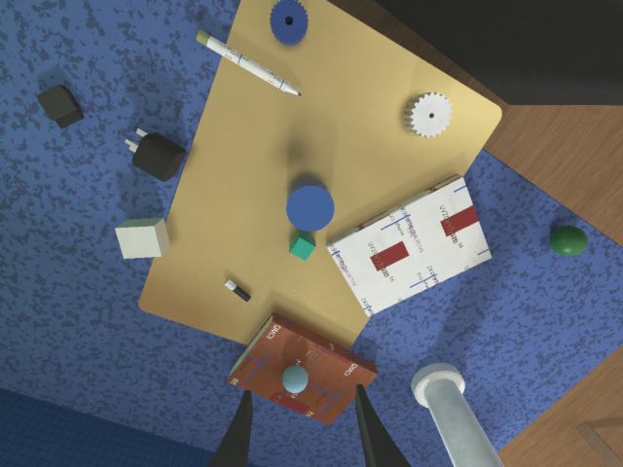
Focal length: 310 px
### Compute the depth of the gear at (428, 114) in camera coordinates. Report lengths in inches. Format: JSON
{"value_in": 14.5}

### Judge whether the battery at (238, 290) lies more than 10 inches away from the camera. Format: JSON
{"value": true}

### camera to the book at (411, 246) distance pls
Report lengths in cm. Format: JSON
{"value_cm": 44.2}

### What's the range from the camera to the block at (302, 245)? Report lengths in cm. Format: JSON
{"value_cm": 41.9}

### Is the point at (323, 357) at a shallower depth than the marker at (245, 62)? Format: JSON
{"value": false}

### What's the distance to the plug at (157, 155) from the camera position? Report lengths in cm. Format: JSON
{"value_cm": 34.8}

